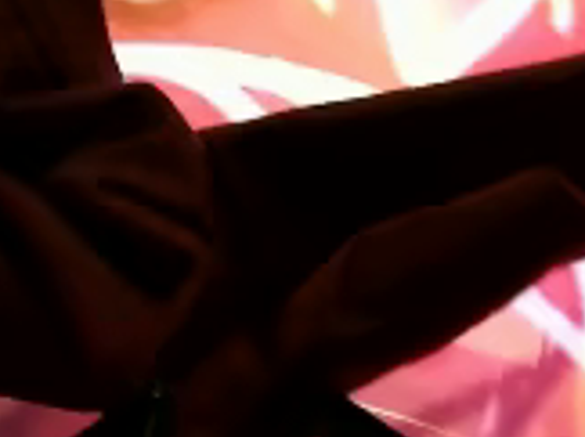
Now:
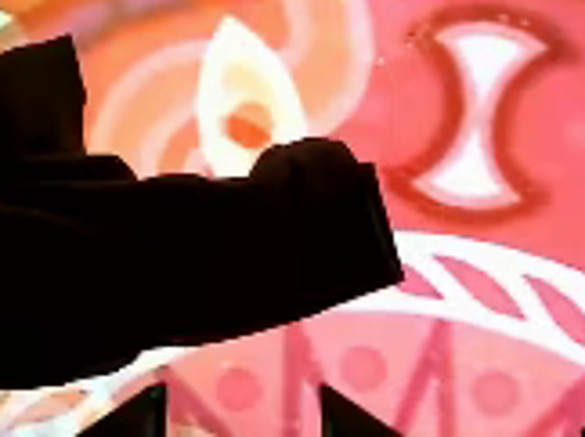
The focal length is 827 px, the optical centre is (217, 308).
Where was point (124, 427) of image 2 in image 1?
on the gripper
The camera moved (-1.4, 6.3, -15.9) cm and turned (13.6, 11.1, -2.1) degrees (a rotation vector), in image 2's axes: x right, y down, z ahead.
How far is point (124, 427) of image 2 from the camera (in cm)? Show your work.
In image 1: it moves with the camera, so can't triangulate
Estimated depth ≈ 14.3 cm
